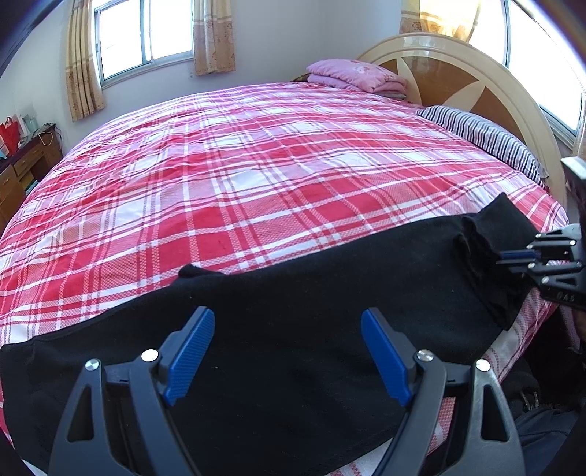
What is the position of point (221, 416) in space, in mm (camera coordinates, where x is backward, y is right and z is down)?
(-101, -39, 99)

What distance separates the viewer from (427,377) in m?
0.06

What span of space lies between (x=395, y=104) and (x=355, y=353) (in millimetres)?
1071

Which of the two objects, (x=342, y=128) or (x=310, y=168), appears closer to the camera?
(x=310, y=168)

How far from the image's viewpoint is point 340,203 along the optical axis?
238 mm

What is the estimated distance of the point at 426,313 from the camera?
0.14 meters

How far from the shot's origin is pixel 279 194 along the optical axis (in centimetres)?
25.2

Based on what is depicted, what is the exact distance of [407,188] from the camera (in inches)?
10.28

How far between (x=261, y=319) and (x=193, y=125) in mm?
530

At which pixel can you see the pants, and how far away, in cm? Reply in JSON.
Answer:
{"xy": [293, 300], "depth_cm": 14.7}

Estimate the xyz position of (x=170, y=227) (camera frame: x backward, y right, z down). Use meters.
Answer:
(-0.208, -0.118, -0.022)

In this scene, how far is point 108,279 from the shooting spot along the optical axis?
161 mm

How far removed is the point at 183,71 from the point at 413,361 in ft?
7.58

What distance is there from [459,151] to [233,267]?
0.65 meters

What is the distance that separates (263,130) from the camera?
40.5 centimetres

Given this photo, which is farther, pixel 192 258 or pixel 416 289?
pixel 192 258

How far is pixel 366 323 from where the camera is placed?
10.2 centimetres

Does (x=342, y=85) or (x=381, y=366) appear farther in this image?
(x=342, y=85)

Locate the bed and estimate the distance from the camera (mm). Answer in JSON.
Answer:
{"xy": [256, 176], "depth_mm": 279}
